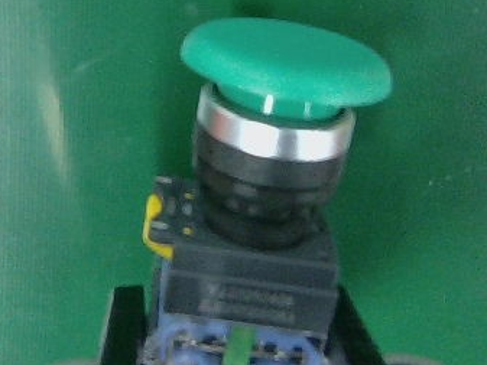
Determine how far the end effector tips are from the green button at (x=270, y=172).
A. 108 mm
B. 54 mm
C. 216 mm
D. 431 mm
B
